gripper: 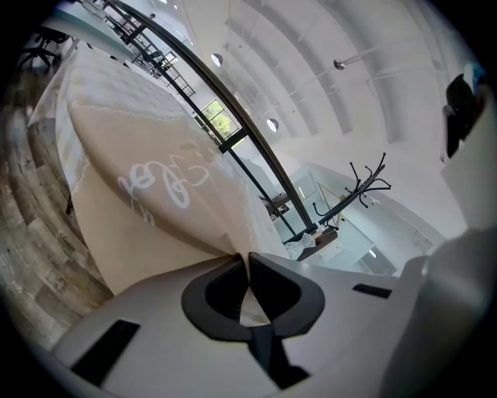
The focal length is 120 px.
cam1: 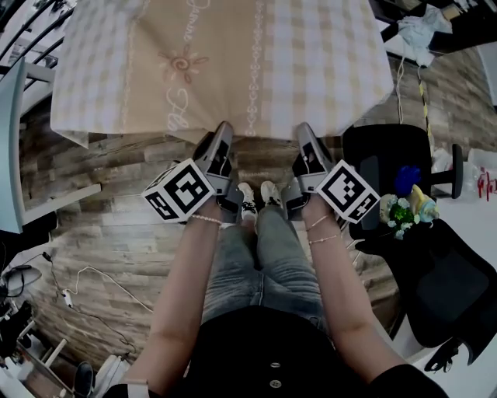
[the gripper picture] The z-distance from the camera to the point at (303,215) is four feet.
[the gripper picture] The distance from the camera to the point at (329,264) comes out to eight feet.
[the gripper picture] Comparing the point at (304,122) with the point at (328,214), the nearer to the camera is the point at (328,214).
